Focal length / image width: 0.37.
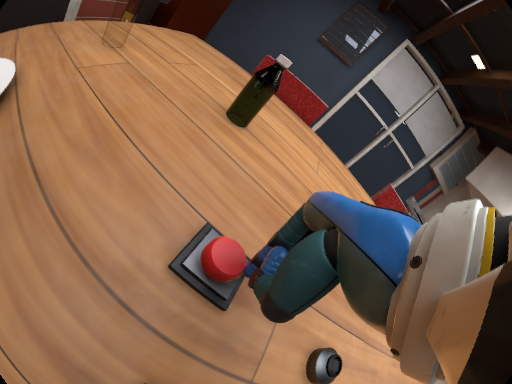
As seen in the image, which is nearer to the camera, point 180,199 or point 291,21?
point 180,199

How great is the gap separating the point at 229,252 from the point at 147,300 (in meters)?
0.09

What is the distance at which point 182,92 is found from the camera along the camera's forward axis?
344 millimetres

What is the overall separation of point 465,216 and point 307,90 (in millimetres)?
919

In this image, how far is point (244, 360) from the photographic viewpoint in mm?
134

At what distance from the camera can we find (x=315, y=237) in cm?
8.3

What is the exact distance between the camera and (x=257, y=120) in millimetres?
491

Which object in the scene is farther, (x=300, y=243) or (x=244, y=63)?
(x=244, y=63)

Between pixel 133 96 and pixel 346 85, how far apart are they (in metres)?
3.04

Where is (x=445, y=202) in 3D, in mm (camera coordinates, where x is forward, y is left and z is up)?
(2166, -3378, -187)

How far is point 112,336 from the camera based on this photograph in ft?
0.28

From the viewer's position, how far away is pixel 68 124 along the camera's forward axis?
0.14 metres

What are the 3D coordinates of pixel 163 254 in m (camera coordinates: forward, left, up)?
(0.158, 0.087, -0.059)

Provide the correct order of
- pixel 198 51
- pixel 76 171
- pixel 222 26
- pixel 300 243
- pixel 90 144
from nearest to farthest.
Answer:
pixel 300 243
pixel 76 171
pixel 90 144
pixel 198 51
pixel 222 26

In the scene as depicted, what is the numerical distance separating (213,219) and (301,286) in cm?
16.0

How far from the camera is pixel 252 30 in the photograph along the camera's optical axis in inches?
93.71

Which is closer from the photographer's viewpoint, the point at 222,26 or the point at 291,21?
the point at 291,21

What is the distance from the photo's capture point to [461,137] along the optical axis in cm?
175.8

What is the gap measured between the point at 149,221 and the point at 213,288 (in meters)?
0.09

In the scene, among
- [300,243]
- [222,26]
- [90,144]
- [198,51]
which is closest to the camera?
[300,243]

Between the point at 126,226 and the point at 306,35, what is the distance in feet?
10.89

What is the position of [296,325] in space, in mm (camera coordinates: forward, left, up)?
(195, -51, -169)

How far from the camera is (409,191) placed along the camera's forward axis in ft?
8.79
